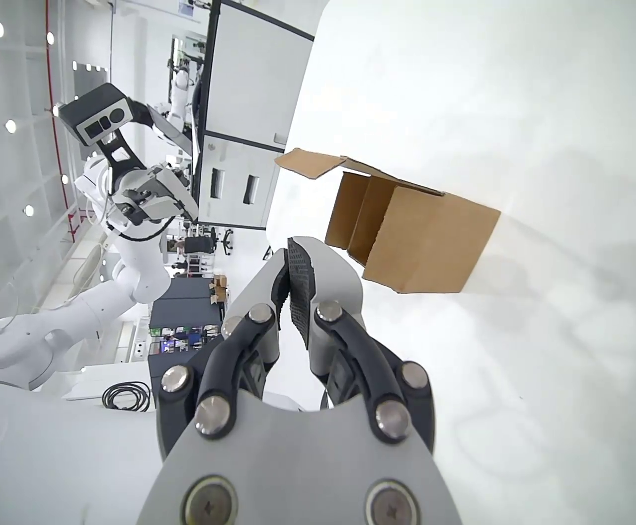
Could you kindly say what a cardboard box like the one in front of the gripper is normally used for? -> Packing, storing or shipping items
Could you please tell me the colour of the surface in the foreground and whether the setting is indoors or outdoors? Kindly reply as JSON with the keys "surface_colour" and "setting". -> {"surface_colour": "white", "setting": "indoors"}
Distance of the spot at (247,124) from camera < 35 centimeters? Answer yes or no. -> No.
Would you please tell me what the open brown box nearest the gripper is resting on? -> A white tabletop
